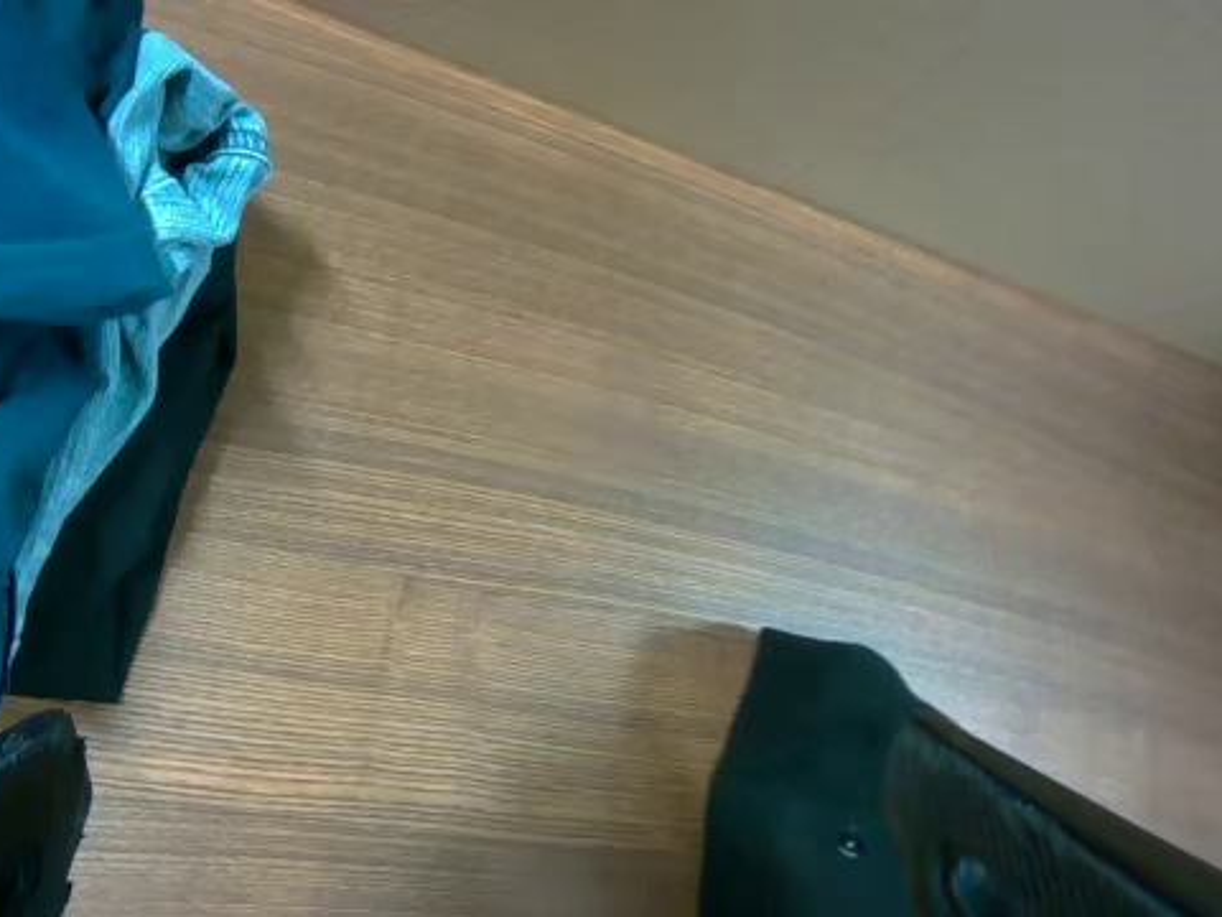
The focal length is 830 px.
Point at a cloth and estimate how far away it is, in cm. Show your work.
Position in the image: (189, 136)
Endpoints: (77, 699), (206, 73)
Size in the image = √((206 - 77)² + (699 - 73)²) = 639 px
Real size ≈ 22.6 cm
Depth = focal length × real size / size in the image = 830 × 22.6 / 639 = 29.4 cm
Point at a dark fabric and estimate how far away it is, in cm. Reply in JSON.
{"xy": [92, 599], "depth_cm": 29.4}
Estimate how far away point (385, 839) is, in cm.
33.3
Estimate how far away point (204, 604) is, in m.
0.333
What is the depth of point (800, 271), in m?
0.503
